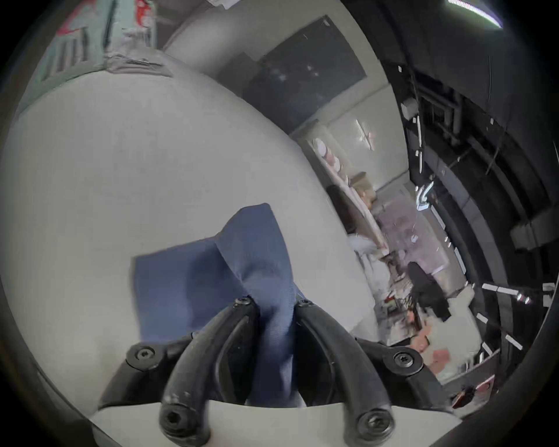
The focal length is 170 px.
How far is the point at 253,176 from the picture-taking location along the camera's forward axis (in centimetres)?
46.1

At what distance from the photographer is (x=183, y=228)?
21.7 cm

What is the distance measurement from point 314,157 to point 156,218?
2714 millimetres

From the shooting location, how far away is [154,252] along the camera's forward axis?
6.47 inches

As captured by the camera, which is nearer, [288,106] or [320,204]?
[320,204]

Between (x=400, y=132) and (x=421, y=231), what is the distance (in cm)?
412.9

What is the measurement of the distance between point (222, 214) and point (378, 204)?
7.306 meters

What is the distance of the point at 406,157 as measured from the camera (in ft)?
13.381

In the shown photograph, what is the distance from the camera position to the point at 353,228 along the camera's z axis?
1.828 meters

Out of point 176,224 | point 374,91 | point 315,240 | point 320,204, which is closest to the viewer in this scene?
point 176,224

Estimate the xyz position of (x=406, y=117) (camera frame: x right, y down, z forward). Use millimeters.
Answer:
(3116, -2614, 2727)

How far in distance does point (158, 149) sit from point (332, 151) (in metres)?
3.574

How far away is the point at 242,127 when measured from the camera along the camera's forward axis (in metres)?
0.636

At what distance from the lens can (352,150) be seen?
3.560m

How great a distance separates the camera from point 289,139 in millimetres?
1282

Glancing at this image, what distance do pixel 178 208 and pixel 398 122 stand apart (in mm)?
4846

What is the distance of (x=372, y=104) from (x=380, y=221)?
546.9cm

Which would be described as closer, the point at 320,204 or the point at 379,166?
the point at 320,204

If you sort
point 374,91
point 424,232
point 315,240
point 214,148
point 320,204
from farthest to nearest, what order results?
point 424,232 → point 374,91 → point 320,204 → point 315,240 → point 214,148

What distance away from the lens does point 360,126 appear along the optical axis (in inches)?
118.31

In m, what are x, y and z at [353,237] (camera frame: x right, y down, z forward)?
(0.960, 0.189, 2.010)

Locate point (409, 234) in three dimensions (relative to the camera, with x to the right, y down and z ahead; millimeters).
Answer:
(5463, 494, 5614)

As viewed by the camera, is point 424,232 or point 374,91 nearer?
point 374,91
